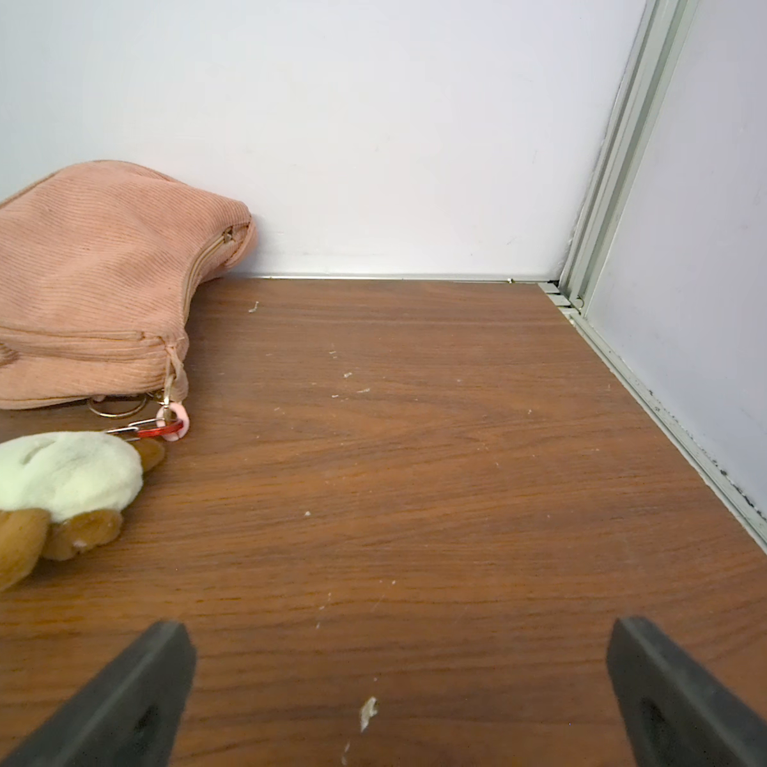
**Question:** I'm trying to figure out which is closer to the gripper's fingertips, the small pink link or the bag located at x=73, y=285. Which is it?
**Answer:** the small pink link

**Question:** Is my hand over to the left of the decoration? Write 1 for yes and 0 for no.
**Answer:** 0

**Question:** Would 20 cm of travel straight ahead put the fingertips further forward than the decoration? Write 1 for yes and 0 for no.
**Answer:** 1

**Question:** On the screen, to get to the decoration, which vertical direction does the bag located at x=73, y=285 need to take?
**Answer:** down

